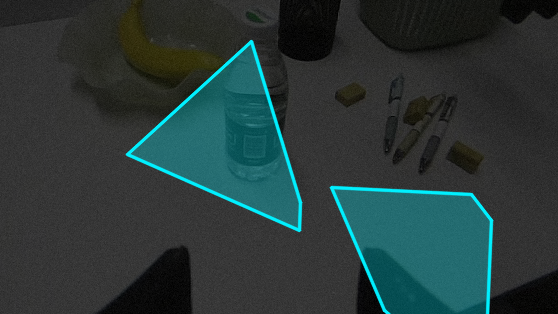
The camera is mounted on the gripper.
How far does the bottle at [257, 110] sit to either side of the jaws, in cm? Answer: left by 1.0cm
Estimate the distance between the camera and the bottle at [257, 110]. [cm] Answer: 38.3cm
